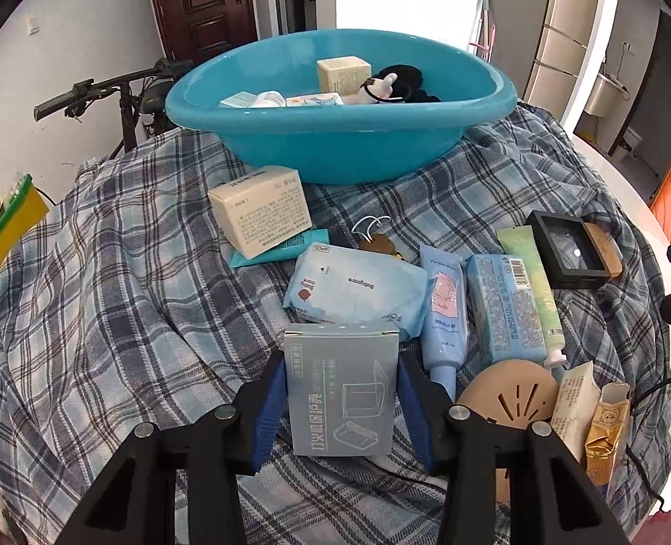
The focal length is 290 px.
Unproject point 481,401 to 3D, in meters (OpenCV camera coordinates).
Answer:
(0.070, 0.062, 0.115)

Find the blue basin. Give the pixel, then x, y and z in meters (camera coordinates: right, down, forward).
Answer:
[342, 143], at (0.004, -0.085, 0.174)

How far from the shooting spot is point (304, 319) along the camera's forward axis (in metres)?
0.166

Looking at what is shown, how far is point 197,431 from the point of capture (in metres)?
0.061

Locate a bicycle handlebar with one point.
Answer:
(106, 90)

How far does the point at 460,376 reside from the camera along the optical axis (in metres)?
0.144

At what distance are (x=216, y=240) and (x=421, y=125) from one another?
6.70 inches

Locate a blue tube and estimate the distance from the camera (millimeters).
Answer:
(444, 315), 157 millimeters

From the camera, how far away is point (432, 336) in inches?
5.90

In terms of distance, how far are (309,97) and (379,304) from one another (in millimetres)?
231

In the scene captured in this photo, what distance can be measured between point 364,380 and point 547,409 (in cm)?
11.0

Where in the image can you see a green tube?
(535,278)

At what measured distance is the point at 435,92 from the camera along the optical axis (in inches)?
11.92

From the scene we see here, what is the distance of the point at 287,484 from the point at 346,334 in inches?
3.46

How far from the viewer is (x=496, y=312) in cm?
14.9

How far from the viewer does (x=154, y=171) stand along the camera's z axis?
267 mm

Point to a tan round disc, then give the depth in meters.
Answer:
(509,398), 0.116 meters

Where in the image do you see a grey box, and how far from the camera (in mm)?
[341,391], 109 mm

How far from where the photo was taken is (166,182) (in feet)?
0.864

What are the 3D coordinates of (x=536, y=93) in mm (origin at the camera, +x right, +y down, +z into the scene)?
(1115, -1029, 1065)

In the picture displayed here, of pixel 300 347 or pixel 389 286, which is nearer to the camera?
pixel 300 347

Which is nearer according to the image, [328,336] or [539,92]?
[328,336]

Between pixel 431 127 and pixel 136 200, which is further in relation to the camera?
pixel 136 200
